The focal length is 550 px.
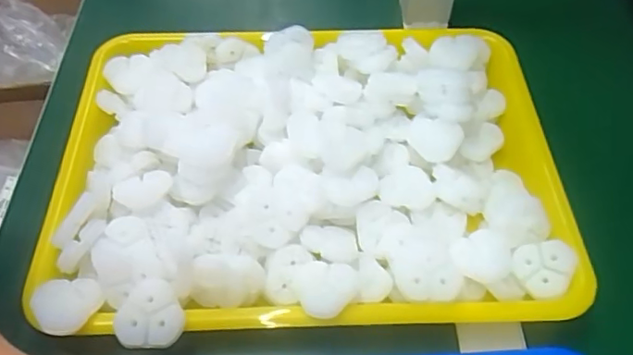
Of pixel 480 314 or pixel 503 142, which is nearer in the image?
pixel 480 314

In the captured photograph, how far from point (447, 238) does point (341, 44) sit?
0.174m

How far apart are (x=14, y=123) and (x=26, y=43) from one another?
0.110m

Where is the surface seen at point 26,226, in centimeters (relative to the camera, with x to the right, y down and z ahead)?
(-19.4, 3.3, 37.1)

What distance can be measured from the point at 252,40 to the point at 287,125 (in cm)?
11.2

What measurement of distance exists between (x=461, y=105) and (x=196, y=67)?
198mm

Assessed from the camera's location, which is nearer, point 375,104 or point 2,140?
point 375,104

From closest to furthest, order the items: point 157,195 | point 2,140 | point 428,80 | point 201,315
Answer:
point 201,315 → point 157,195 → point 428,80 → point 2,140

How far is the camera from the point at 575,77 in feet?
3.679

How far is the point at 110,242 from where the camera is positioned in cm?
33.0

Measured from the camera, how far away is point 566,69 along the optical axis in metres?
1.164

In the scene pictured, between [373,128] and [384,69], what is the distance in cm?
5.0

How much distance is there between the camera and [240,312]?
31.4cm

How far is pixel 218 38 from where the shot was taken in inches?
17.39

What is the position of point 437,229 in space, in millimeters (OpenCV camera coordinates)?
(75, 33, 346)

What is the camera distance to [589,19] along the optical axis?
1112mm

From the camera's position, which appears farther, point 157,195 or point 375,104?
point 375,104

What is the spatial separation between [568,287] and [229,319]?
19.8 cm

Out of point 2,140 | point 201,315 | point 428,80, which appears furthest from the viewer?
point 2,140

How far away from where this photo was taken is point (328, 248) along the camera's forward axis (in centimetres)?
33.9

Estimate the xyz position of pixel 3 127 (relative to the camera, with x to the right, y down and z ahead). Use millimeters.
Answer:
(-436, -70, 770)

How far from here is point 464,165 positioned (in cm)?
39.9

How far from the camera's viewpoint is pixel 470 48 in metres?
0.439
